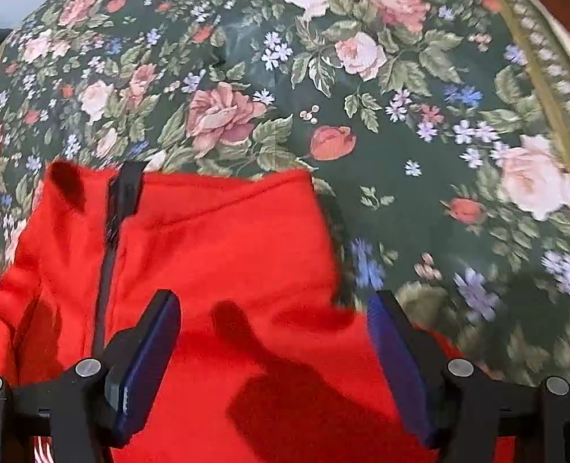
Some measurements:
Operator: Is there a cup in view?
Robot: No, there is no cup in view.
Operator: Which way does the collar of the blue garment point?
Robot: The garment in view is red, not blue, and its raised edge points toward the top of the photo.
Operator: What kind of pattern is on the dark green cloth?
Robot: Floral
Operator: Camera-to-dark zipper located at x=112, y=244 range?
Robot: 6.7 inches.
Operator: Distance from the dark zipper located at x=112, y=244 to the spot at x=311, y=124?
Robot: 5.4 inches.
